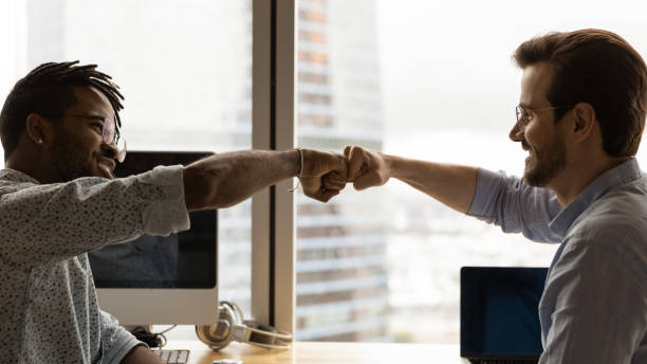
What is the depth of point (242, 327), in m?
2.327
